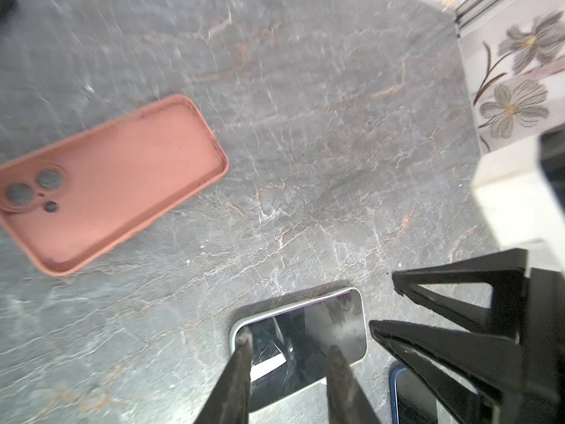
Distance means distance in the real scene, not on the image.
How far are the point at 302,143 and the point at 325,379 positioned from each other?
24.1 centimetres

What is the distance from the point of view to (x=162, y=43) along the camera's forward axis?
0.23 meters

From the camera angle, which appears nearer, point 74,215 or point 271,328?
point 74,215

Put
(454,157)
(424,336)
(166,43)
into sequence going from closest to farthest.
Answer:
(424,336) → (166,43) → (454,157)

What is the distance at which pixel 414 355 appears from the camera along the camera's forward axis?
0.487 feet

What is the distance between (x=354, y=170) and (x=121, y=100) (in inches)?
9.73

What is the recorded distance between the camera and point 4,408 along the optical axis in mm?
159

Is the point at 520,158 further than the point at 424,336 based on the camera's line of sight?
No

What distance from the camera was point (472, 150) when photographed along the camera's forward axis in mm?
453

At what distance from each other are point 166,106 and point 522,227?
0.794 ft

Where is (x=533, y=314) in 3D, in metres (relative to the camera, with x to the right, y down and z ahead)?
(0.118, 0.045, 0.115)

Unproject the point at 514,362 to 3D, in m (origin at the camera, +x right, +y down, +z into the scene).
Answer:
(0.097, 0.059, 0.102)

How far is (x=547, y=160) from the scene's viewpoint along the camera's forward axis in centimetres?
7.6

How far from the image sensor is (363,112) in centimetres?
33.4

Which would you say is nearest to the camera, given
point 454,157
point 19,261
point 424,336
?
point 424,336

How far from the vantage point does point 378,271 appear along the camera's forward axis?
1.020ft

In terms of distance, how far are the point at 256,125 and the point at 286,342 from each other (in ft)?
0.67

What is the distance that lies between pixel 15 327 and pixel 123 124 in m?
0.14

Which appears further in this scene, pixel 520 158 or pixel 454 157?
pixel 454 157

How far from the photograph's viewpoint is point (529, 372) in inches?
3.84

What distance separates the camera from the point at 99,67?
203 millimetres

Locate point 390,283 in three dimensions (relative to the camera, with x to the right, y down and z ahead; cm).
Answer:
(13.8, 8.6, 31.7)

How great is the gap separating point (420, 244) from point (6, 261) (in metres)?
0.42
